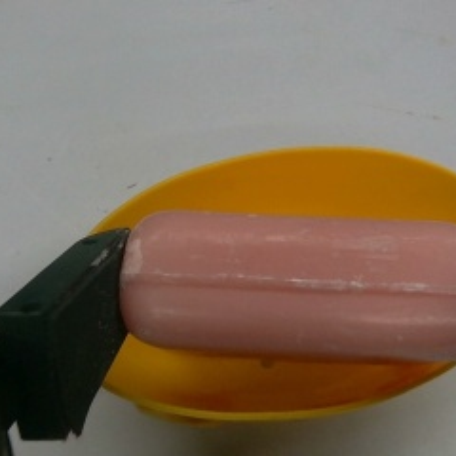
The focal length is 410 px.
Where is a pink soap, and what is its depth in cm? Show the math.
Pixel: (265, 285)
Edge pixels: (307, 356), (313, 218)
Apparent size = √((313 - 307)² + (356 - 218)²) = 138 px
Physical size ≈ 2.6 cm
Depth = focal length × physical size / apparent size = 410 × 2.6 / 138 = 7.7 cm
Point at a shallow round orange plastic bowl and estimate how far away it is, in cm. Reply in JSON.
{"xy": [304, 181], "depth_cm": 13.4}
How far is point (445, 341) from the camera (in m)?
0.08
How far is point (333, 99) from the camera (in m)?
0.22
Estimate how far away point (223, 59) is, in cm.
23.3
